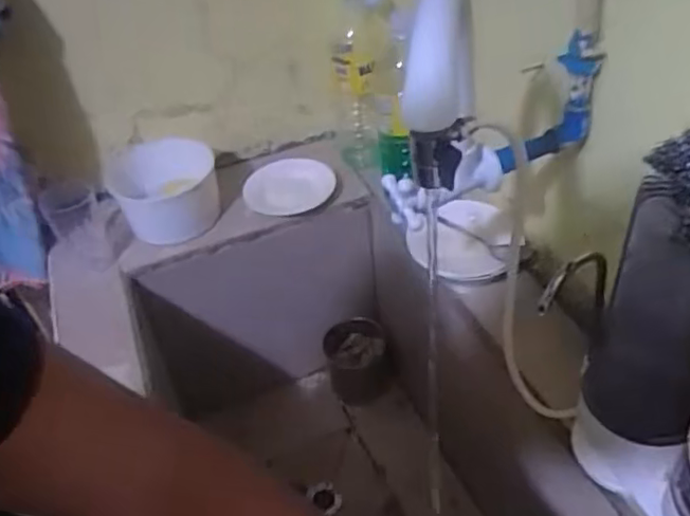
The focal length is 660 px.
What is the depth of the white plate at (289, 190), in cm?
108.5
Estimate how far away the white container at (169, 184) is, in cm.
105.6
